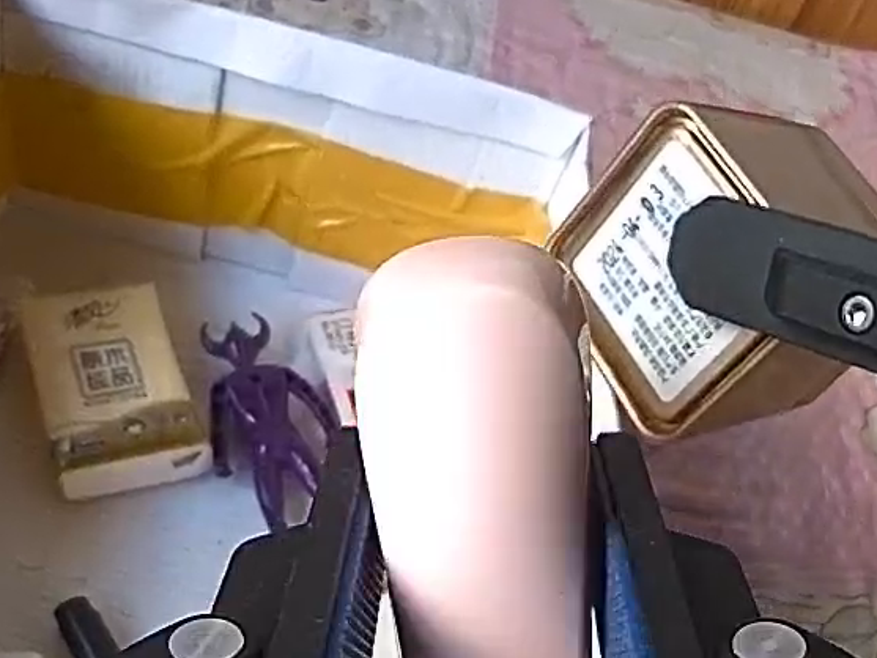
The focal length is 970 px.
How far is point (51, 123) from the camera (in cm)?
35.1
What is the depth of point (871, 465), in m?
0.419
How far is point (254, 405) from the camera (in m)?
0.338
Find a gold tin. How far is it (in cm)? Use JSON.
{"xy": [655, 293], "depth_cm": 16.6}
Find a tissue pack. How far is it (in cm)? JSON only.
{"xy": [106, 384], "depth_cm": 31.1}
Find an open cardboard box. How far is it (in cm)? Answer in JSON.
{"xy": [271, 85], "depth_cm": 33.5}
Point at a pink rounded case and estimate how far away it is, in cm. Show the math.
Location: (476, 455)
Endpoints: (370, 496), (587, 485)
Size in pixels = √((587 - 370)² + (496 - 485)²) = 217 px
Actual size ≈ 2.2 cm
Depth = focal length · actual size / size in pixels = 970 · 2.2 / 217 = 9.8 cm
